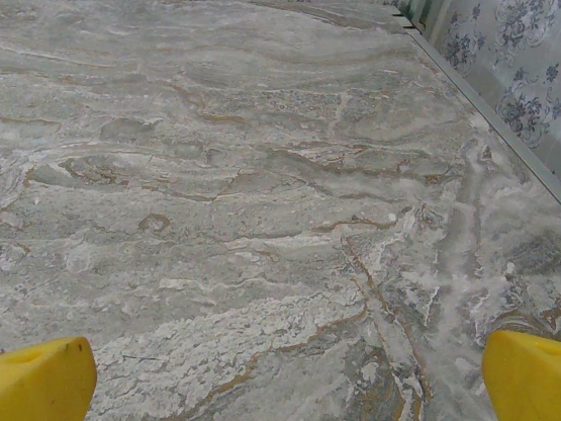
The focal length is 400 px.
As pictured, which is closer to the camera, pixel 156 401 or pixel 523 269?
pixel 156 401

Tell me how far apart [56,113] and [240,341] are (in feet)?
0.609

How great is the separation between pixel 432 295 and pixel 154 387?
0.413ft

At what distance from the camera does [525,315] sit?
7.11 inches

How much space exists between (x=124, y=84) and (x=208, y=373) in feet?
0.676

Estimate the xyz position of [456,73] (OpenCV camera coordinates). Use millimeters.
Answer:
(152, -119, 336)

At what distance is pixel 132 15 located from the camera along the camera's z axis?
0.337 metres

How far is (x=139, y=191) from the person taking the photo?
0.208m

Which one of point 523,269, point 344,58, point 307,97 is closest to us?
point 523,269

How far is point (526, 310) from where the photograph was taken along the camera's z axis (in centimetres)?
18.3

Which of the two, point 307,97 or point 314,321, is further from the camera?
point 307,97

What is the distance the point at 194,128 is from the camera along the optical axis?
24.6 centimetres

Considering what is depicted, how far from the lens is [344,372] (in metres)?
0.157

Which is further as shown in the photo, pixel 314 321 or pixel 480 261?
pixel 480 261

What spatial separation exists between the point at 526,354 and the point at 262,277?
0.385 ft

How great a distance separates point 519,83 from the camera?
35.3 cm

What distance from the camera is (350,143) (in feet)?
0.822

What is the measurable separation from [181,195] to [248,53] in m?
0.159

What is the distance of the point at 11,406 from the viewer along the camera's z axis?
0.069 metres

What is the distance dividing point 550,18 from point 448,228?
0.237 m

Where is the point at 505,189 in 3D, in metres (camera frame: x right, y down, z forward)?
(0.137, -0.013, 0.236)

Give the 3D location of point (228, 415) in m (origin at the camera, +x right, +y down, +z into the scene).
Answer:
(-0.019, 0.074, 0.143)

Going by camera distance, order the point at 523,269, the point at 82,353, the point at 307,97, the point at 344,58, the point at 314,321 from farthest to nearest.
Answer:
the point at 344,58 > the point at 307,97 > the point at 523,269 > the point at 314,321 > the point at 82,353
